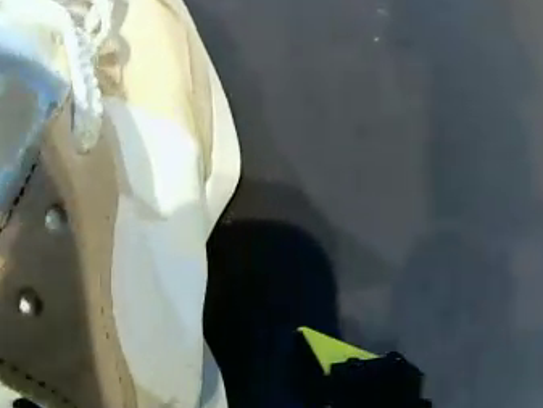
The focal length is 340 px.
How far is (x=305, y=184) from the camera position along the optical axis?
0.491 feet

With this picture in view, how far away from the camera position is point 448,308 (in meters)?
0.14

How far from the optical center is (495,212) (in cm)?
15.4

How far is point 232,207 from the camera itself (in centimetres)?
14.7

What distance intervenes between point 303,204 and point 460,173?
0.09 metres

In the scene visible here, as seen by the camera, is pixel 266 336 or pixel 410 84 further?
pixel 410 84

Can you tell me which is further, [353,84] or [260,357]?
[353,84]

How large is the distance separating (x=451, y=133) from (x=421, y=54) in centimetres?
4.7

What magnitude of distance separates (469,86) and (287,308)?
0.517 ft

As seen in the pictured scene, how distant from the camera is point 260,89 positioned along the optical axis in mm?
155

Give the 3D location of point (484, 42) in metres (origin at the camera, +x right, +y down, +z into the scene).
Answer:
(0.142, -0.102, 0.171)

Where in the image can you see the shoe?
[87,247]

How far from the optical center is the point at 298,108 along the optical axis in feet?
0.51

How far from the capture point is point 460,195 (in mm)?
154

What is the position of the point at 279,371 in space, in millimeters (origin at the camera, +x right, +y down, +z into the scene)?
(5, 74, 137)

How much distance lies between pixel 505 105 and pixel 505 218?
0.07 meters

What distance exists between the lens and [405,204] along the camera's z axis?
151 mm
